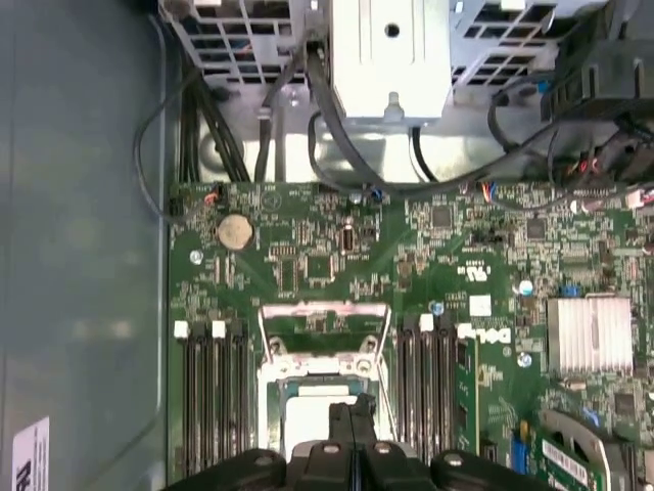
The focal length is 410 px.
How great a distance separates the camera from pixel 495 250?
0.244m

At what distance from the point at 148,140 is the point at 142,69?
0.036 m

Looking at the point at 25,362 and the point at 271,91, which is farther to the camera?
the point at 271,91

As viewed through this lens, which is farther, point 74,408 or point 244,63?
point 244,63

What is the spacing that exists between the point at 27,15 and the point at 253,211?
0.137m

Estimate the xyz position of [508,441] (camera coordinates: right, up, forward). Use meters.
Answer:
(0.109, -0.114, 0.239)

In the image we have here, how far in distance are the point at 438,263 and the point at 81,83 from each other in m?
0.198

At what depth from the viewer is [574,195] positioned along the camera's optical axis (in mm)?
246

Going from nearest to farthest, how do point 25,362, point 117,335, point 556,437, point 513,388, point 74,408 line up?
point 25,362 < point 74,408 < point 117,335 < point 556,437 < point 513,388

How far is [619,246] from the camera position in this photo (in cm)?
24.7

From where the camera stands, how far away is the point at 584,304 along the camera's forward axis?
0.776 ft

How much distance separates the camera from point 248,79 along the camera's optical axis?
0.244 m

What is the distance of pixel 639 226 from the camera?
24.7 cm

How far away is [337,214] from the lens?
0.796 feet

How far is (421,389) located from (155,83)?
0.230 metres

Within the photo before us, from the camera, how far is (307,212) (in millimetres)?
242

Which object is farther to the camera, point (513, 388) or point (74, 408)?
point (513, 388)

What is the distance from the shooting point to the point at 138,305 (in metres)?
0.203

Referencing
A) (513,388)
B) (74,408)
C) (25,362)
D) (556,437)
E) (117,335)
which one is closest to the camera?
(25,362)

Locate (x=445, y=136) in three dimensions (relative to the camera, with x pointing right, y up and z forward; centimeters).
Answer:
(7.7, 7.4, 26.1)

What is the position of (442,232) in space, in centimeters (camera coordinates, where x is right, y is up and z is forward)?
(7.1, 1.1, 24.4)

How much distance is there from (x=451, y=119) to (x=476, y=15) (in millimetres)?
83

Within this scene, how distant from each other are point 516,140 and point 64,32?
0.814 feet
